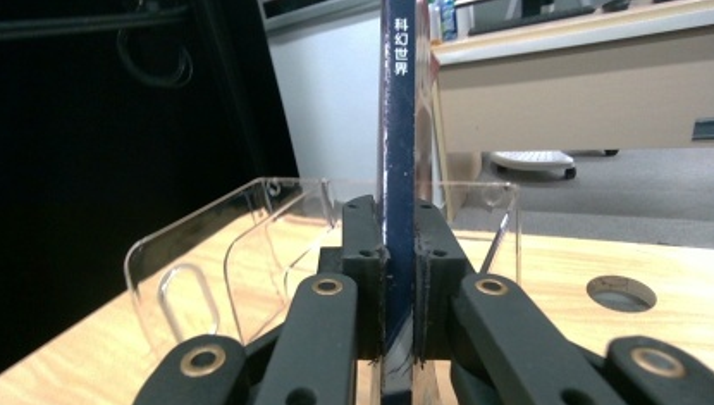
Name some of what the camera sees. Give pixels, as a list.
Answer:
- clear rack (248,247)

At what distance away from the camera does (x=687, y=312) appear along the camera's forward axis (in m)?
0.298

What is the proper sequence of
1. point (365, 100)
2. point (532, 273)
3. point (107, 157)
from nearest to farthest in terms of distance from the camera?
point (532, 273) → point (107, 157) → point (365, 100)

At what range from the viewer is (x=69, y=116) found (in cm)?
115.7

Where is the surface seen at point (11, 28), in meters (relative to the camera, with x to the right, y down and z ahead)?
(-0.930, -0.468, 0.994)

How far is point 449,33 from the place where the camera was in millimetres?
1521

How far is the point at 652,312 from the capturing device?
1.000 feet

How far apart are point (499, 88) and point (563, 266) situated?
1.148 m

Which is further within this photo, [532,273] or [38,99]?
[38,99]

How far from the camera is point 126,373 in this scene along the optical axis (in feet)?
1.184

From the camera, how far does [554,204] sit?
164.7 cm

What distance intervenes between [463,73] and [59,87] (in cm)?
134.6

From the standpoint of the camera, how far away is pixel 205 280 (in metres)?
0.316

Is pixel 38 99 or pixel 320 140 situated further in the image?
pixel 320 140

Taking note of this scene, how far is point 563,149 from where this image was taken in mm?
1366

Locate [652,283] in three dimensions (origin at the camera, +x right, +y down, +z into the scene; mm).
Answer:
(264, 72, 334)

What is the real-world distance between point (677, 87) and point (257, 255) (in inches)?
53.57

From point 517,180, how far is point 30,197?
1.971m
